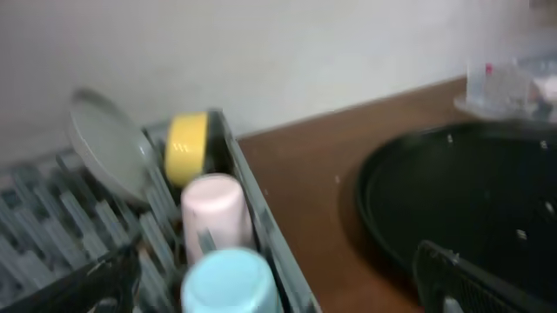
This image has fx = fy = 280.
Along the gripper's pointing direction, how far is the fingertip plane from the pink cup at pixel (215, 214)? About 5.1 in
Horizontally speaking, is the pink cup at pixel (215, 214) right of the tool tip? No
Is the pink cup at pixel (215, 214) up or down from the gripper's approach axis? Down
